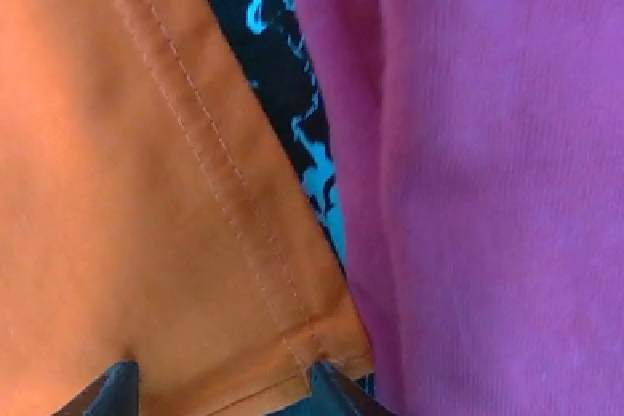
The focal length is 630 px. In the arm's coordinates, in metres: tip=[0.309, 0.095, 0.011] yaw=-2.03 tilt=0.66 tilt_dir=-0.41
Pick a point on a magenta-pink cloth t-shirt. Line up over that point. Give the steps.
Magenta-pink cloth t-shirt: pixel (527, 66)
Going straight down, the gripper lands at: (221, 379)
Gap right in the image: about 0.039 m
Gap up in the image: about 0.062 m
Image right, in the arm's axes = (cos(yaw), sin(yaw)) = (cos(-2.03), sin(-2.03)) = (-0.443, -0.896)
Image up, in the arm's axes = (-sin(yaw), cos(yaw)) = (0.896, -0.443)
Move = gap right * image right + gap up * image up = 0.039 * (-0.443, -0.896) + 0.062 * (0.896, -0.443) = (0.038, -0.062) m
Goal = tip + move = (0.309, 0.095) + (0.038, -0.062) = (0.347, 0.033) m
Length of the move = sqrt(0.038^2 + (-0.062)^2) = 0.073 m
Lined up before moving (within 0.02 m)? 0.073 >= 0.02, so no
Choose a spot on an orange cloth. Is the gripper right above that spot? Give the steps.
Orange cloth: pixel (4, 178)
Going straight down, the gripper lands at: (221, 379)
Gap right in the image: about -0.047 m
Gap up in the image: about 0.047 m
Image right, in the arm's axes = (cos(yaw), sin(yaw)) = (cos(-2.03), sin(-2.03)) = (-0.443, -0.896)
Image up, in the arm's axes = (-sin(yaw), cos(yaw)) = (0.896, -0.443)
Move = gap right * image right + gap up * image up = -0.047 * (-0.443, -0.896) + 0.047 * (0.896, -0.443) = (0.063, 0.021) m
Goal = tip + move = (0.309, 0.095) + (0.063, 0.021) = (0.372, 0.116) m
Length of the move = sqrt(0.063^2 + 0.021^2) = 0.066 m
Lined up (within 0.02 m)? 0.066 >= 0.02, so no
